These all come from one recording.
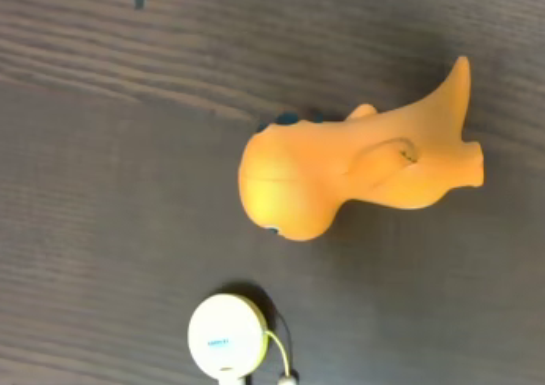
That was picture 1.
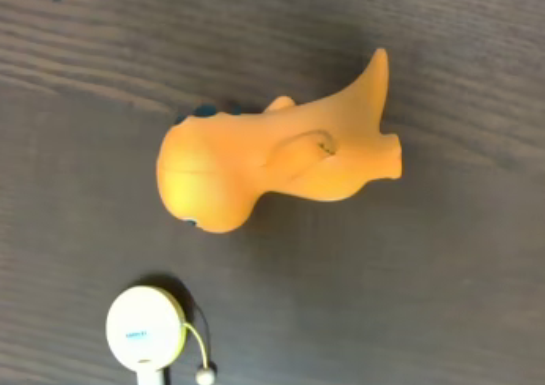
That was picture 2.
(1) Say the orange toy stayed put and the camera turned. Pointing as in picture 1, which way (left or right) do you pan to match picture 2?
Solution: Right.
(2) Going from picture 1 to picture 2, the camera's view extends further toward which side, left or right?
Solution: Right.
